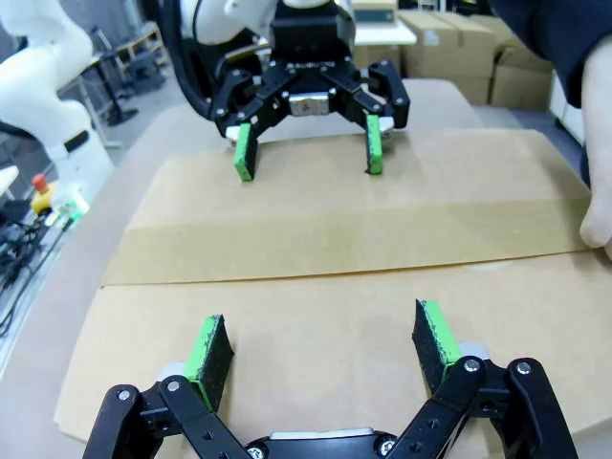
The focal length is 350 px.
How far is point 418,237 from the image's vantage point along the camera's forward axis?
0.188 m

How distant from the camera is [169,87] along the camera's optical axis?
346.6cm

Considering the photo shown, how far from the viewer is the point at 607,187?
5.51 inches

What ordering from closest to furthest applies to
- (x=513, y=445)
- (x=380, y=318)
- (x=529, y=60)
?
(x=513, y=445)
(x=380, y=318)
(x=529, y=60)

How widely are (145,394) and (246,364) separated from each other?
50 millimetres

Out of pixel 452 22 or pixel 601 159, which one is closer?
pixel 601 159

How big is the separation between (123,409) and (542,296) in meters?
0.183

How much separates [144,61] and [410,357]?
163.29 inches

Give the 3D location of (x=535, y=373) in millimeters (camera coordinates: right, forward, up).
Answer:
(68, 83, -41)

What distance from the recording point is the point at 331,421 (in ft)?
0.397

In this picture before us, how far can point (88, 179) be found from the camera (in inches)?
22.97

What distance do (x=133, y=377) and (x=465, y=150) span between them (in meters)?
0.265

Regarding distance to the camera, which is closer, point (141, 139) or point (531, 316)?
point (531, 316)

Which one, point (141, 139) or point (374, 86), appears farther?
point (141, 139)

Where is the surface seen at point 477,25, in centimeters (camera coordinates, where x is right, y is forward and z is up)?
(130.0, 208.6, 160.0)

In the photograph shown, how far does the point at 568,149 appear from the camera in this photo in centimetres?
186.9

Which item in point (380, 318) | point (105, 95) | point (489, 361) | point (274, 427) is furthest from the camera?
point (105, 95)

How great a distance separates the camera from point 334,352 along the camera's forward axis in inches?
5.61

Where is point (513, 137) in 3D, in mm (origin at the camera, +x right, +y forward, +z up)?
(179, 256, 85)

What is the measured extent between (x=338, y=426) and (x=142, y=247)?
156 mm

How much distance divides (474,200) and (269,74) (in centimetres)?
18.3

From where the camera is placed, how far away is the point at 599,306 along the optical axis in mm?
130

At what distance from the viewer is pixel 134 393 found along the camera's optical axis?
93mm
